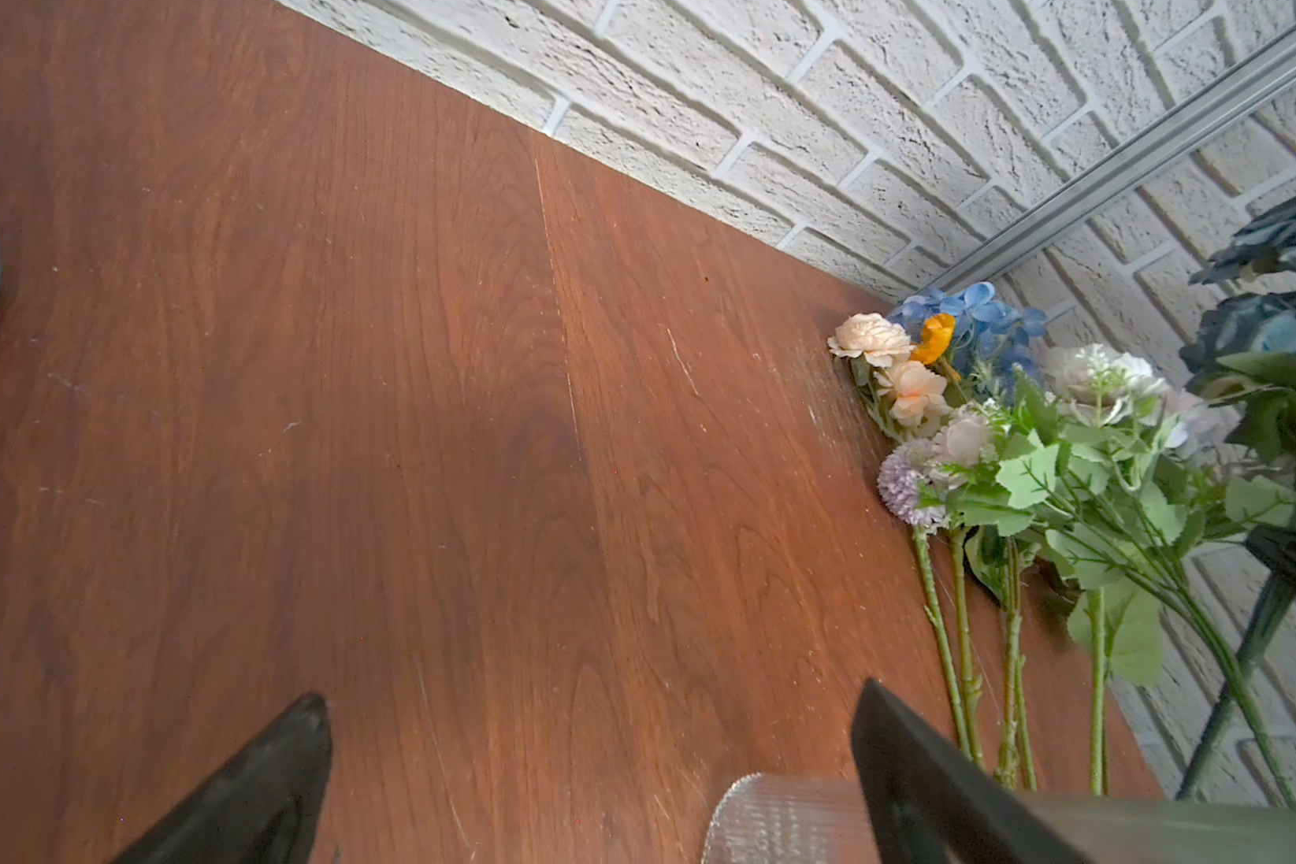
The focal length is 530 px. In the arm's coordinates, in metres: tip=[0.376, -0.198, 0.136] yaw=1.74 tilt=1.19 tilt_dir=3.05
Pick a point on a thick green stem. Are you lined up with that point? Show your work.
Thick green stem: at (920, 537)
Spot straight below the gripper: (403, 767)
Offset right in the picture ≈ 0.383 m
Offset up in the picture ≈ 0.161 m
Picture right, in the arm's axes = (cos(yaw), sin(yaw)) = (cos(1.74), sin(1.74)) = (-0.168, 0.986)
Picture up, in the arm's axes = (-sin(yaw), cos(yaw)) = (-0.986, -0.168)
Move = offset right × picture right + offset up × picture up = 0.383 × (-0.168, 0.986) + 0.161 × (-0.986, -0.168) = (-0.223, 0.351) m
Goal = tip + move = (0.376, -0.198) + (-0.223, 0.351) = (0.153, 0.153) m
Length of the move = √((-0.223)² + 0.351²) = 0.416 m
Lined up (within 0.02 m)? 0.416 ≥ 0.02, so no
